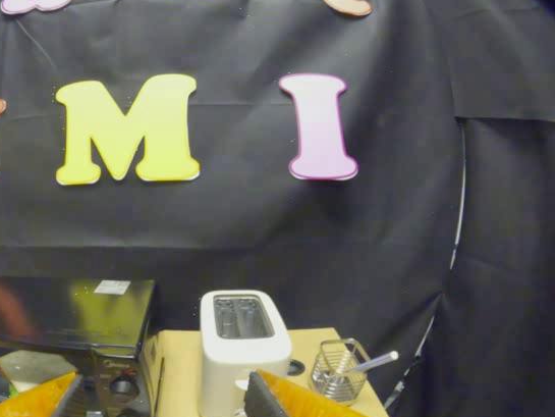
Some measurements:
[INFO] the point at (308,52) camera distance: 75.2 centimetres
[INFO] nearer of the point at (168,342) and the point at (283,65): the point at (168,342)
[INFO] point-to-point distance the point at (308,52)–the point at (162,164): 50.1 centimetres
[INFO] far object the point at (402,209) vs the point at (162,164): the point at (402,209)
[INFO] real distance the point at (168,342) to the point at (402,209): 68.6 centimetres
